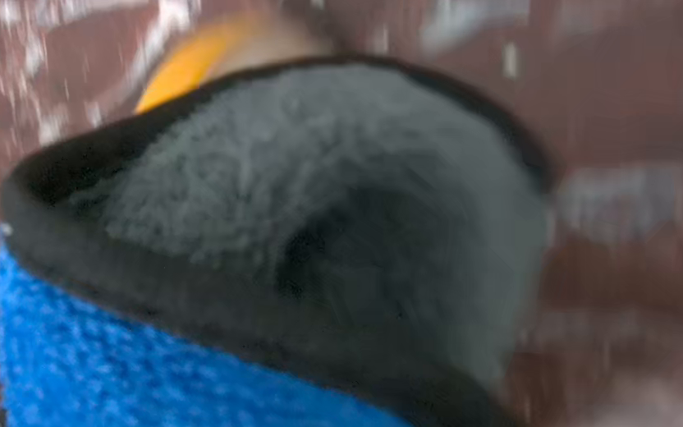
Point (649, 224) sits 156 millimeters from the camera.
The distance between the lens and point (41, 326) is 58 millimeters.
A straight line from point (649, 224) to point (581, 362) would be 34 millimeters long.
The z-distance from the camera to point (340, 48) is 176 millimeters.
